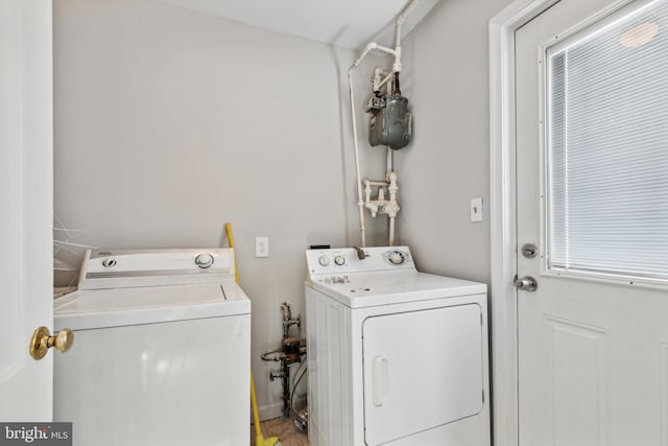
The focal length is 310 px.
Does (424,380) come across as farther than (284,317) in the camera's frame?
No

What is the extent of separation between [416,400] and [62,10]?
2.50 m

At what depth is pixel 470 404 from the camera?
1402 millimetres

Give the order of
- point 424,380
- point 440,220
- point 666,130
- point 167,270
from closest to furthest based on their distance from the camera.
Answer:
point 666,130
point 424,380
point 167,270
point 440,220

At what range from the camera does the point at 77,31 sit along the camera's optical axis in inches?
63.3

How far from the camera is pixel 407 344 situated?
1293 mm

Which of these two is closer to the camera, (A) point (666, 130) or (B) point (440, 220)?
(A) point (666, 130)

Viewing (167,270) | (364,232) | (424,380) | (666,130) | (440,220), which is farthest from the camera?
(364,232)

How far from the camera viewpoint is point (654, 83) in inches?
38.9

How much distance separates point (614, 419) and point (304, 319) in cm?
149

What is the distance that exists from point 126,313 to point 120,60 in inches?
56.1

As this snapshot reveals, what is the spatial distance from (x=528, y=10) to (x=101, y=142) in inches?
82.9

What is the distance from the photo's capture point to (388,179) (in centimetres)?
222

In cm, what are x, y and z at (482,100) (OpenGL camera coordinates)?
(73, 60, -154)

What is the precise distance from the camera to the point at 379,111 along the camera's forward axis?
2.01m

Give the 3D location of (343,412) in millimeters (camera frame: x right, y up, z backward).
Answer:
(40, -771, -1280)

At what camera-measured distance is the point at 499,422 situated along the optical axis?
1438 millimetres

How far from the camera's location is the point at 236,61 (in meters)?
1.92

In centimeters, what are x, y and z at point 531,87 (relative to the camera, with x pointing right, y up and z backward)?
(85, 58, -134)

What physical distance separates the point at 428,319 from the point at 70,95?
2049 millimetres

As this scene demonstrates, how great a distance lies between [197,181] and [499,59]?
1.66m

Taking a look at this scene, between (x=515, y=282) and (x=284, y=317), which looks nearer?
(x=515, y=282)

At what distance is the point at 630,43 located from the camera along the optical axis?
104cm
